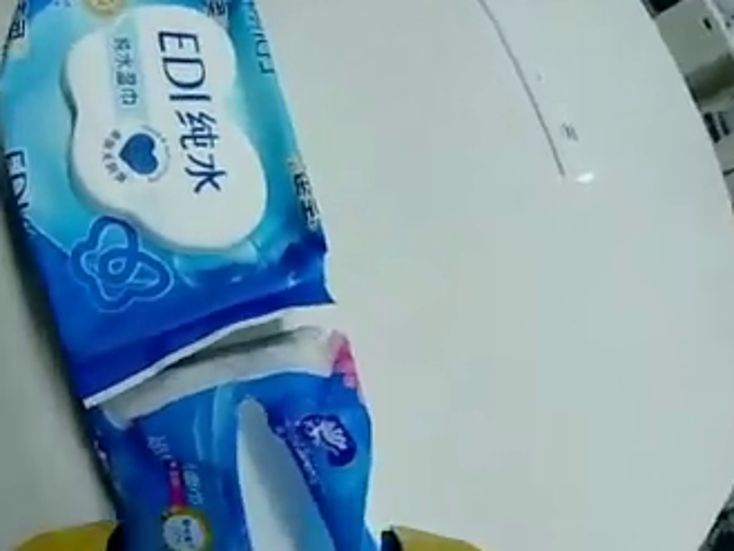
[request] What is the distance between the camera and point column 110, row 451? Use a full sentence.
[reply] The z-distance from the camera to point column 110, row 451 is 12.6 cm.
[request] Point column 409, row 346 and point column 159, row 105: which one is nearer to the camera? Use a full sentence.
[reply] Of point column 409, row 346 and point column 159, row 105, the lower depth value goes to point column 159, row 105.
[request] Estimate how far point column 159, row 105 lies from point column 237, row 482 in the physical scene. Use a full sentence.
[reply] Between point column 237, row 482 and point column 159, row 105, the distance is 13.2 cm.
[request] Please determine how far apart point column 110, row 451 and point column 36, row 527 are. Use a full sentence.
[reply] Measured point to point, point column 110, row 451 and point column 36, row 527 are 6.0 cm apart.
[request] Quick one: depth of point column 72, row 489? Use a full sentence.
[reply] From where the picture was taken, point column 72, row 489 is about 14.1 cm away.
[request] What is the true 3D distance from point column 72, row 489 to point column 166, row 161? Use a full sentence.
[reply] Taking depth into account, point column 72, row 489 and point column 166, row 161 are 13.1 cm apart.
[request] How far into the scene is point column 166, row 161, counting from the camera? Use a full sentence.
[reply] The distance between the lens and point column 166, row 161 is 15.0 cm.
